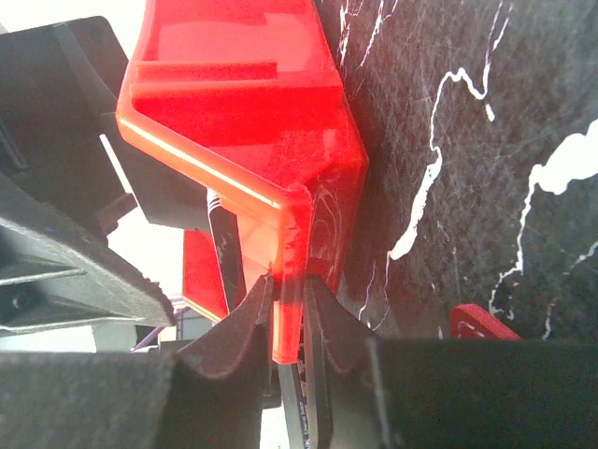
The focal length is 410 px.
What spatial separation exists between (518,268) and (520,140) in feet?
0.08

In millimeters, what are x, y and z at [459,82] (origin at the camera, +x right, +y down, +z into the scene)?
(35, -31, 90)

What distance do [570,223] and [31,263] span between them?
0.562ft

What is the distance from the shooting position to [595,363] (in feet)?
0.11

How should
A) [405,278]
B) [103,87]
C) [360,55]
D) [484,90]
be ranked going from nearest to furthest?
1. [484,90]
2. [405,278]
3. [360,55]
4. [103,87]

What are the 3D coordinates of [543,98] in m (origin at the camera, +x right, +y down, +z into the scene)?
(0.040, -0.021, 0.066)

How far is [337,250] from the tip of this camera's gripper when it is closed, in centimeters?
2.2

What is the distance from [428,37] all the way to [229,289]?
0.382 ft

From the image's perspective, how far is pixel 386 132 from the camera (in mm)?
133

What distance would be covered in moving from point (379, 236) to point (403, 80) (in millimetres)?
55

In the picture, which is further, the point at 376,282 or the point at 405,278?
the point at 376,282

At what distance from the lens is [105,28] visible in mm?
182

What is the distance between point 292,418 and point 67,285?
6.39 inches

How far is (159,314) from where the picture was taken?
0.14 meters

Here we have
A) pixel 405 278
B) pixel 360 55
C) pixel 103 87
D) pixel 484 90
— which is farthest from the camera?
pixel 103 87

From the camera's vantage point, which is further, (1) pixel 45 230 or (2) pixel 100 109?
(2) pixel 100 109

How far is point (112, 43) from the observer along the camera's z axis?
18.3cm

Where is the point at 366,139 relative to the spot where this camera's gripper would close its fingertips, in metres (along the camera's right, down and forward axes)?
(0.028, -0.052, 0.003)

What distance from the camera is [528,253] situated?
0.07 m

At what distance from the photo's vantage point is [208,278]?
22.2cm

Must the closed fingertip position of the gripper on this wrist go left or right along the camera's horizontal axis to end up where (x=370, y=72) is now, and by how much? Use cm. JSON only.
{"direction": "right", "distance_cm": 2.8}

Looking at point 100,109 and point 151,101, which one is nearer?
point 151,101

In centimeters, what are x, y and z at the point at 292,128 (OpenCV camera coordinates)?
(-0.2, -3.2, 13.5)

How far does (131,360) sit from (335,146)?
0.355 ft

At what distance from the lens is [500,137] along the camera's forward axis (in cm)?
7.8

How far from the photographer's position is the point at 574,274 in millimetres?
63

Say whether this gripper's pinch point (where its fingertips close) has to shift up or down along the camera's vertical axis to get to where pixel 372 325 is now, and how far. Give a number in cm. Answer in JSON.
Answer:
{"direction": "down", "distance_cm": 2.1}
